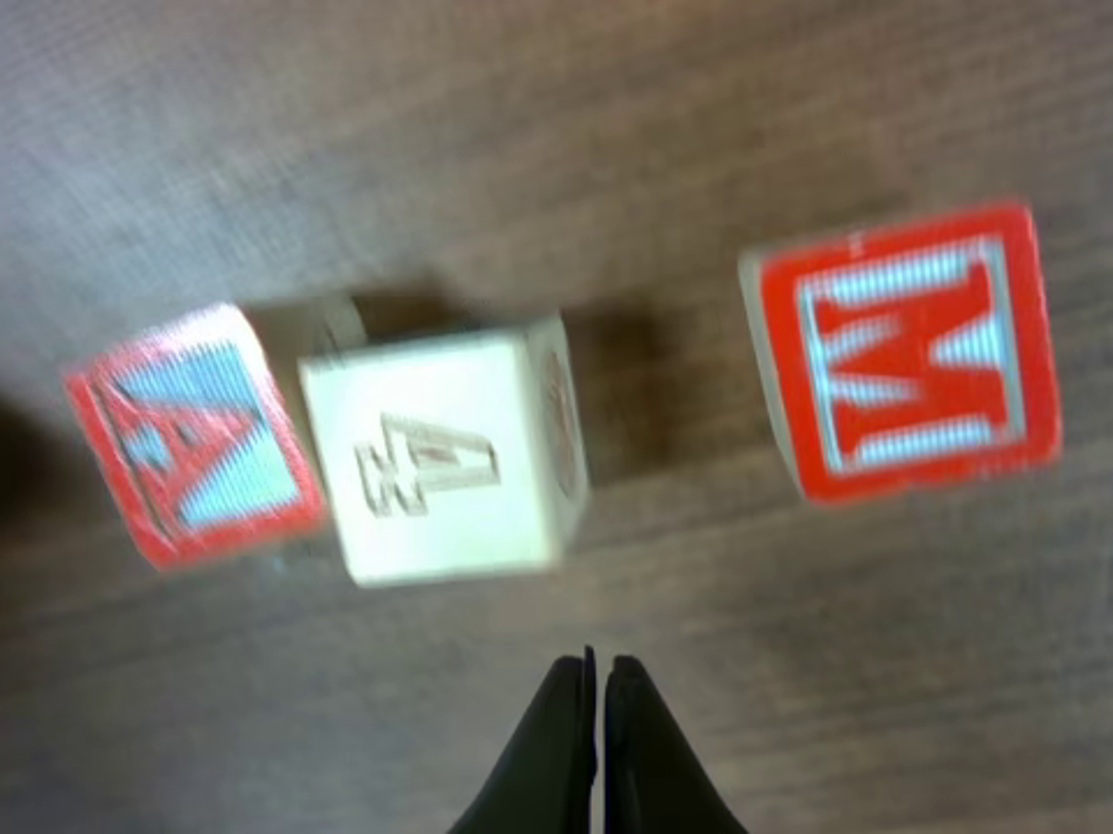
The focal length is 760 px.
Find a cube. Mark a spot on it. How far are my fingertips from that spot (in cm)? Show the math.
Where the fingertips would meet: pixel (596, 691), depth ≈ 9.5 cm
Cube: pixel (444, 413), depth ≈ 9.3 cm
Forward = object depth − fingertip depth = 9.3 − 9.5 = -0.2 cm
Right of the fingertips ≈ -1.9 cm
Down from the fingertips ≈ -3.5 cm
Straight-line distance = √(forward² + right² + down²) = √((-0.2)² + (-1.9)² + (-3.5)²) = 4.0 cm
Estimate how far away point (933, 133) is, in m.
0.105
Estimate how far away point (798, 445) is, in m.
0.088
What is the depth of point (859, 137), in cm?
10.7
